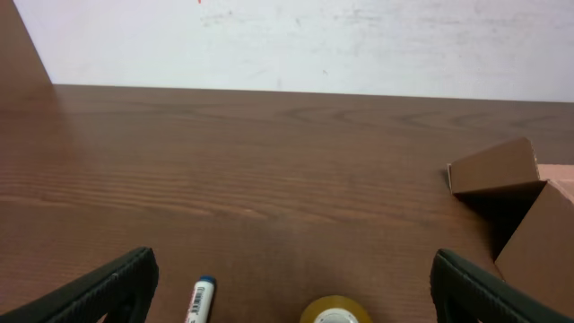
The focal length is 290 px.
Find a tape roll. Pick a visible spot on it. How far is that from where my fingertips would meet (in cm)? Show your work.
Where the fingertips would meet: at (286, 265), depth ≈ 9.5 cm
Tape roll: at (335, 309), depth ≈ 21.4 cm
Forward = object depth − fingertip depth = 21.4 − 9.5 = 11.9 cm
Right of the fingertips ≈ 3.5 cm
Down from the fingertips ≈ 7.5 cm
Total distance = √(forward² + right² + down²) = √(11.9² + 3.5² + 7.5²) = 14.5 cm
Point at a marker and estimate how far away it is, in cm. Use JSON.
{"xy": [204, 288], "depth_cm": 23.0}
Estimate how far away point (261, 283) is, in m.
0.252
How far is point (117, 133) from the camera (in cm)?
45.8
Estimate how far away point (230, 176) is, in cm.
37.2
